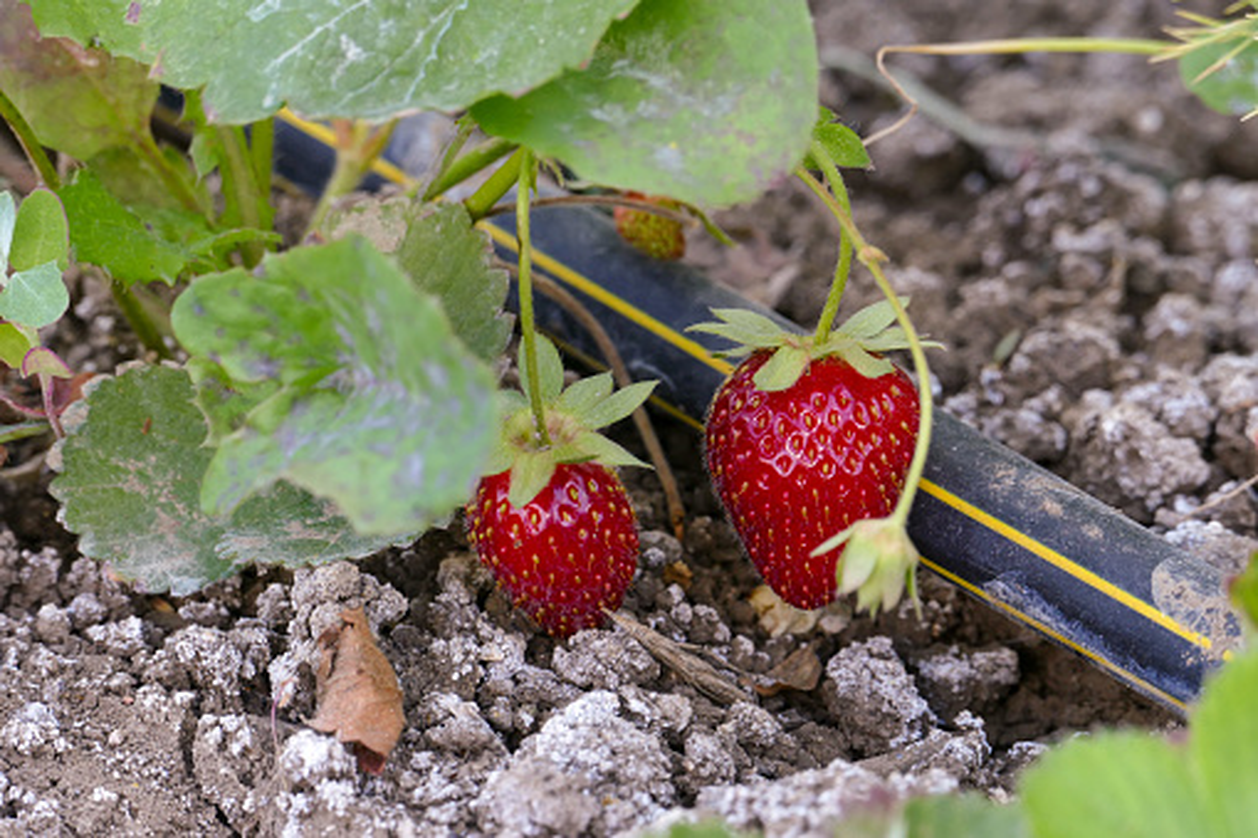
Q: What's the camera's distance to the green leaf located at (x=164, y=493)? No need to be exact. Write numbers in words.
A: Twenty-seven centimetres
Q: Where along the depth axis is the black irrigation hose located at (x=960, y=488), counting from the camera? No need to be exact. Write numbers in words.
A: Twenty-seven centimetres
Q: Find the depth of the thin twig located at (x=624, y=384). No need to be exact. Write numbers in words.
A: Thirty centimetres
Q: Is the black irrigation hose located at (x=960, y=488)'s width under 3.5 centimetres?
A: Yes
